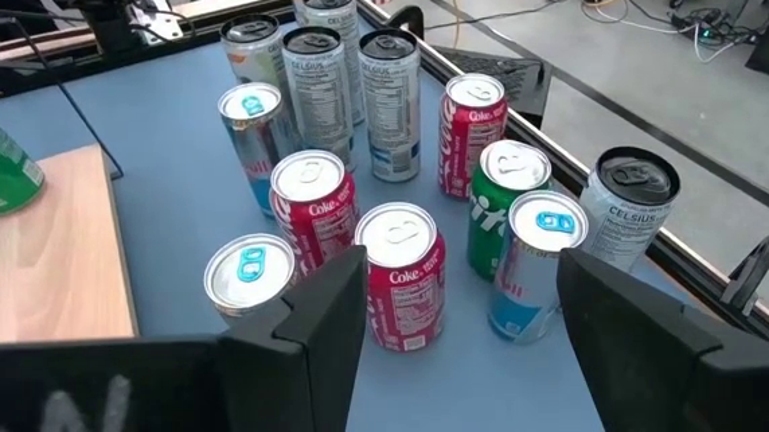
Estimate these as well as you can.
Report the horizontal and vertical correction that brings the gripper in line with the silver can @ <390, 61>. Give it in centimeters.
That's 5.2cm to the left and 2.9cm up.

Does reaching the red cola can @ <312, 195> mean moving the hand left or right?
My answer: left.

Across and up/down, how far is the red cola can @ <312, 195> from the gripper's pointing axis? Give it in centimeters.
Shift 10.0cm to the left and 5.6cm down.

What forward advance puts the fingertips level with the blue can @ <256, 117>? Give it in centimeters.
26.0cm forward.

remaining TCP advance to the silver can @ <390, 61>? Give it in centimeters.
About 30.2cm along the axis.

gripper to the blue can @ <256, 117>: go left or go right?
Pretty sure it's left.

